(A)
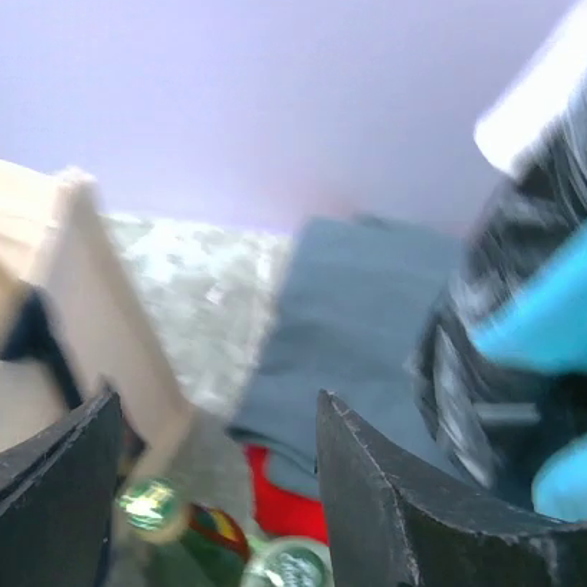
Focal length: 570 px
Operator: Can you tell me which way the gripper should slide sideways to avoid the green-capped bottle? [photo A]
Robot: Right.
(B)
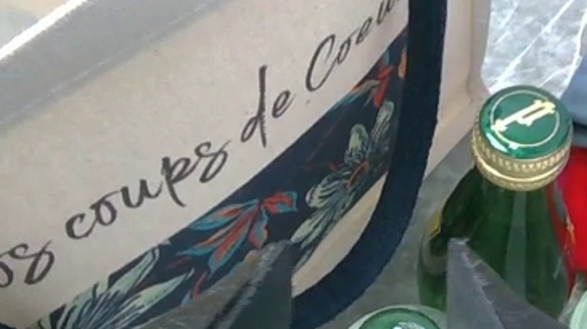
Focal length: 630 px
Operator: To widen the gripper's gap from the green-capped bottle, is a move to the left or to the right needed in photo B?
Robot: Left.
